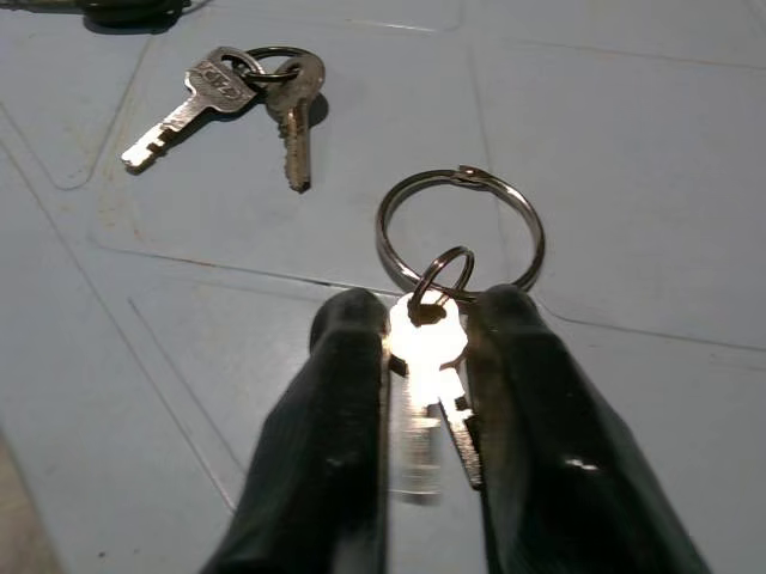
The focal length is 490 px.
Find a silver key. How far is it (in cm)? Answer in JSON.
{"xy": [217, 86], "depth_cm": 15.1}
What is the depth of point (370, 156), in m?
0.14
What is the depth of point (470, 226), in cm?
12.9
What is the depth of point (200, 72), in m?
0.15
